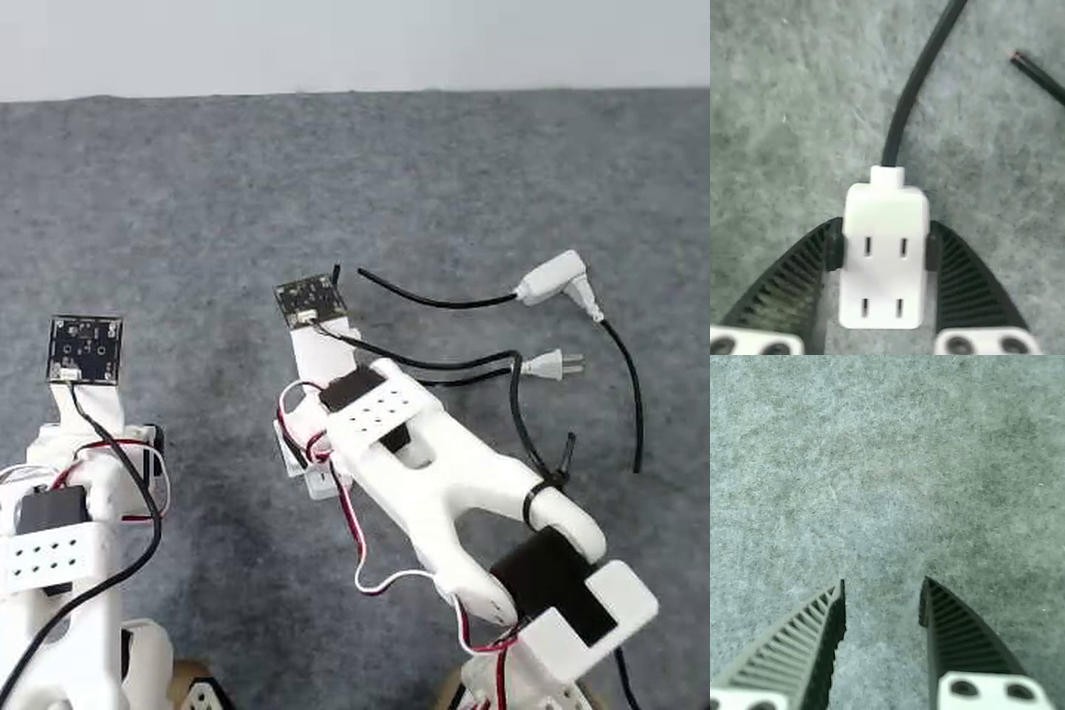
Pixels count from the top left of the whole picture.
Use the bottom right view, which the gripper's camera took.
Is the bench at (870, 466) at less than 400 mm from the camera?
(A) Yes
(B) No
(A)
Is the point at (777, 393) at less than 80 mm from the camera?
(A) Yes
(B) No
(B)
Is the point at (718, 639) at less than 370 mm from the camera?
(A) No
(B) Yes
(B)
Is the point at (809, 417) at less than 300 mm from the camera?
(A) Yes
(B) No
(A)
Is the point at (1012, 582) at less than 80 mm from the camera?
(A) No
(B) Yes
(A)
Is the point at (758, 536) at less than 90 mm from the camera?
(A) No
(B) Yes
(A)
